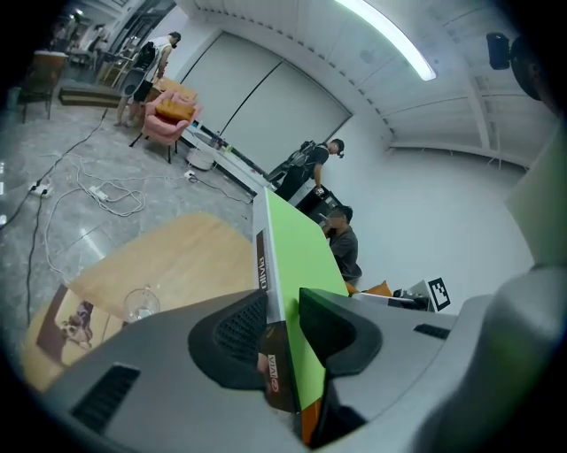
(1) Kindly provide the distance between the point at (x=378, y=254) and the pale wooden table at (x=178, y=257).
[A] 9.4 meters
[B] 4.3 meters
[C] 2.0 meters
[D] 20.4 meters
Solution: C
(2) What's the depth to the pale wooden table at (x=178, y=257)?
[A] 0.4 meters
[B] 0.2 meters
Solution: A
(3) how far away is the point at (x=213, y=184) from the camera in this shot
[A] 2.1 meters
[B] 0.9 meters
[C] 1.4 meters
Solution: A
